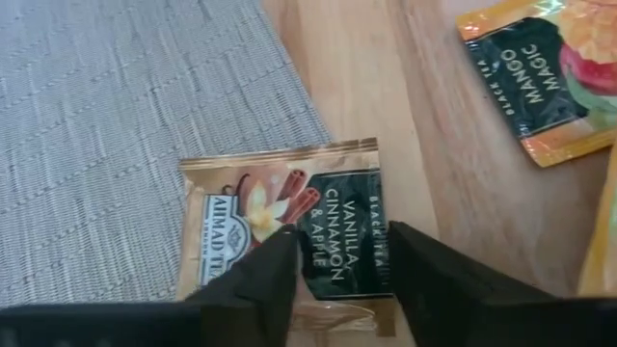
Can you tell how far pixel <221, 285> is from the camera (centimeters)? Tell me briefly.
Its depth is about 6.5 centimetres.
How far back from the lens is pixel <442, 53> (centimeters)? Tell me briefly.
Roughly 13.7 centimetres.
Between the grey woven mat at pixel <115, 125> and pixel <238, 66>, how far is it (centimeters)? Tell me briefly.
I get 6.6 centimetres.
Measure how far pixel <221, 285> and pixel <504, 171> are from each other. Answer in centimeters. Tell me briefly.
roughly 11.1 centimetres
